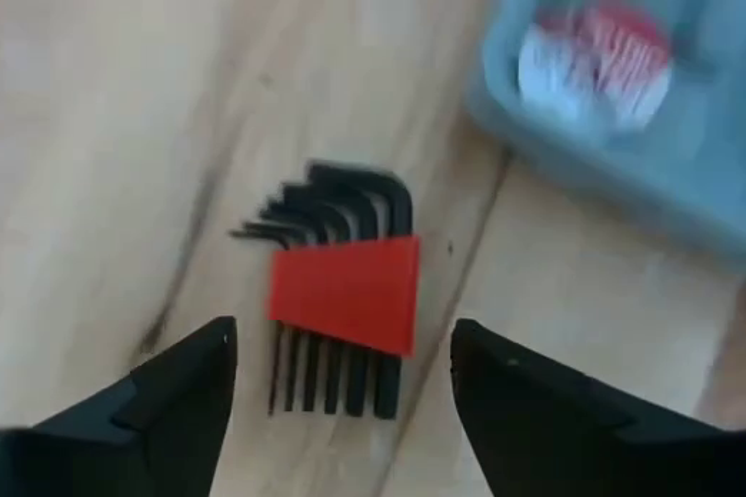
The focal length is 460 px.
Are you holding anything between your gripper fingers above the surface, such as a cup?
No, there's no cup.
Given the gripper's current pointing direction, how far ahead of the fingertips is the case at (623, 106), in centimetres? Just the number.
2.4
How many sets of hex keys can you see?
There is one set of hex keys.
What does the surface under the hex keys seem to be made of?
Light-coloured wood.
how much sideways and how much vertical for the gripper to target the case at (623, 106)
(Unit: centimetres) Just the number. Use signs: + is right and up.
+6.9, +5.3
